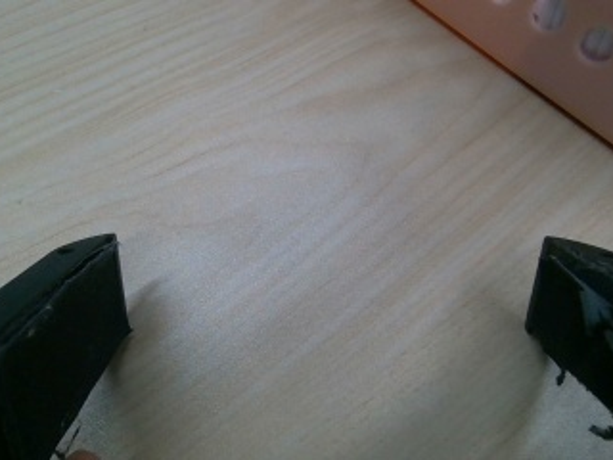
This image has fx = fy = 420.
[INFO] the surface at (41, 211)–the surface at (318, 100) distance: 4 in
[INFO] farther one between the surface at (41, 211) and the surface at (318, 100): The surface at (318, 100)
[INFO] estimated 3D distance, the surface at (410, 71) to the surface at (0, 158): 6 in
[INFO] depth to the surface at (376, 194): 6 in
[INFO] viewer distance to the surface at (158, 35): 7 in
[INFO] the surface at (0, 158) distance from lens: 6 in
[INFO] the surface at (410, 71)-the surface at (64, 232) closer to camera: The surface at (64, 232)
[INFO] d(the surface at (158, 35), the surface at (64, 232)): 4 in
